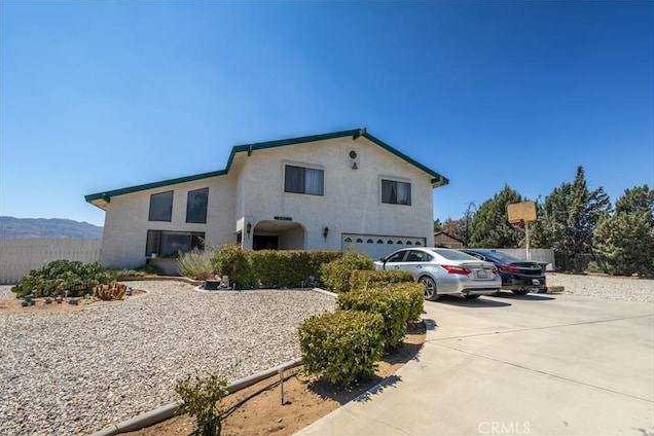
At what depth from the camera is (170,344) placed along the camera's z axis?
16.1 ft

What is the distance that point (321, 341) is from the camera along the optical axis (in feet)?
11.5

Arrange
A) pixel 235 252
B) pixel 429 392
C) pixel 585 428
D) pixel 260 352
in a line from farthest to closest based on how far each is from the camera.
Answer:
pixel 235 252 > pixel 260 352 > pixel 429 392 > pixel 585 428

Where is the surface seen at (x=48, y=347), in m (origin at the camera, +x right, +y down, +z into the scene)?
(-4.37, 2.03, 4.79)

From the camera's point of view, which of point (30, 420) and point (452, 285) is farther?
point (452, 285)

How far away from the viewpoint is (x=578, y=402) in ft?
10.2

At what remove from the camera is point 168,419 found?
3027 millimetres

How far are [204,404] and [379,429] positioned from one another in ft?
5.02

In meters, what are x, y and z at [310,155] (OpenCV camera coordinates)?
(-0.91, -3.32, 16.24)

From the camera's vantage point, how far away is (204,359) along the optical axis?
14.3 feet

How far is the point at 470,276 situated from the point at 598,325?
266 centimetres

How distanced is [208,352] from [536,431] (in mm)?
4127

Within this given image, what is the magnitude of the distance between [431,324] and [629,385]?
305 cm

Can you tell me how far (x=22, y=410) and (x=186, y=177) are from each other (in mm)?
14484

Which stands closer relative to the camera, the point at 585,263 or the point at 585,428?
the point at 585,428

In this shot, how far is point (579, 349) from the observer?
4.78m

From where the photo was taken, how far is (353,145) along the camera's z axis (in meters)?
17.3

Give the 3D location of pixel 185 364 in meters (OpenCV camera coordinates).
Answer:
(-1.93, 2.00, 4.16)

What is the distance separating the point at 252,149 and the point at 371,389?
1269 centimetres

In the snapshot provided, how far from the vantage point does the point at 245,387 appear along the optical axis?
3638 mm

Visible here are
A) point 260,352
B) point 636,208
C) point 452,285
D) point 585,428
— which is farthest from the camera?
point 636,208

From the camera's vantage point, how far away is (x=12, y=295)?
9931mm

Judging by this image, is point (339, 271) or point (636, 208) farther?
point (636, 208)
